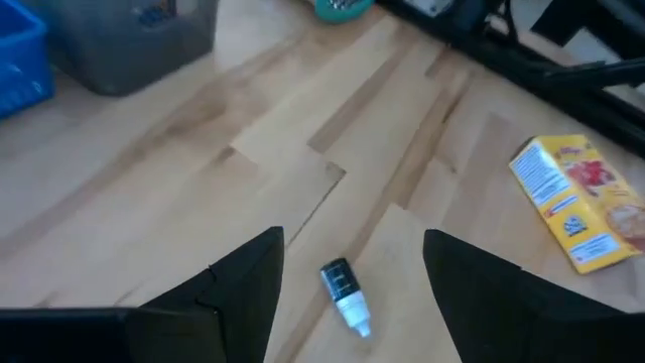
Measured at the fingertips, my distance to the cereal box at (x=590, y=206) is 25.9 centimetres.
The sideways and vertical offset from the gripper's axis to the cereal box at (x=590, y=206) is 20.7 centimetres right and 5.2 centimetres down.
